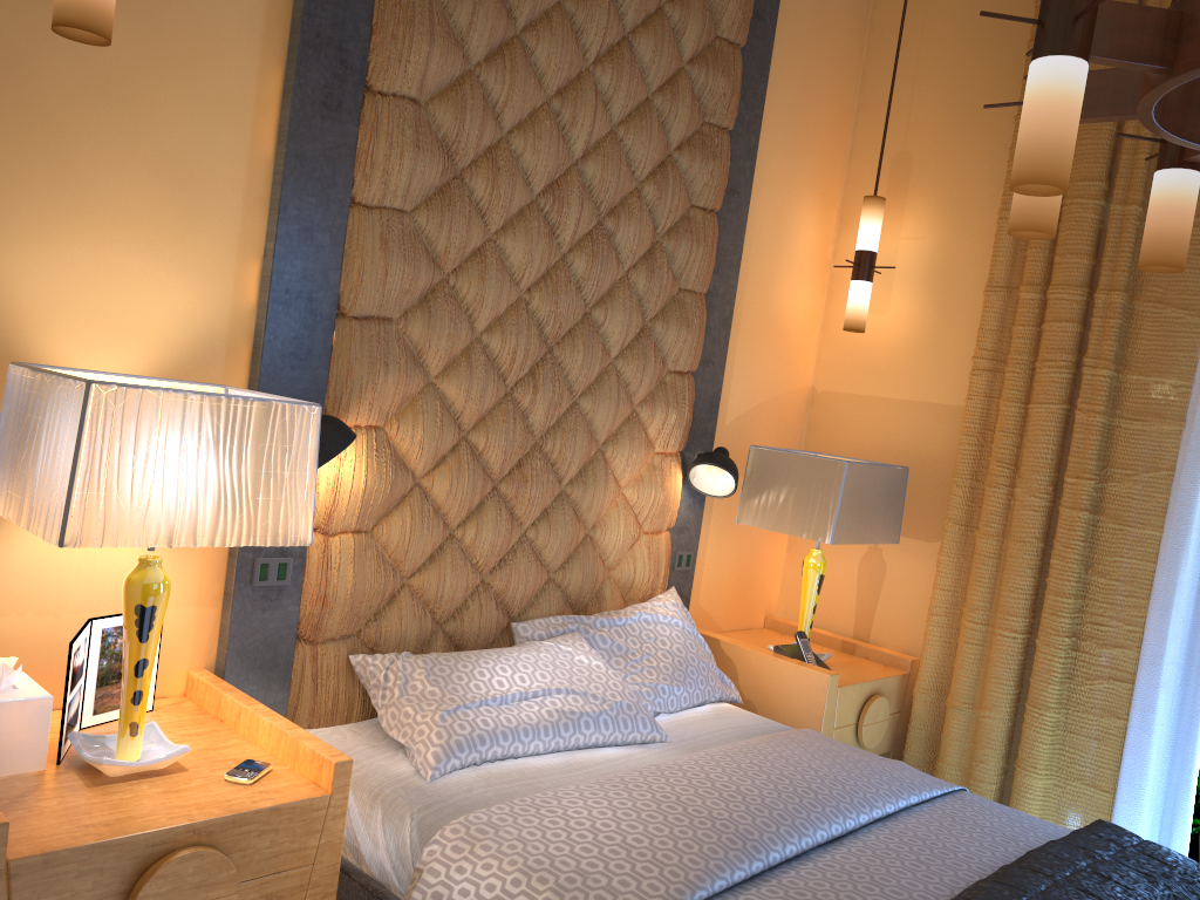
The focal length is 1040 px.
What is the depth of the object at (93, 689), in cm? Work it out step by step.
Opposite edges: (119, 614), (58, 764)
True size ~ 35.9 cm
Size in the image = sqrt((119 - 58)**2 + (764 - 614)**2) = 162 px
Depth = focal length * true size / size in the image = 1040 * 35.9 / 162 = 230.5 cm
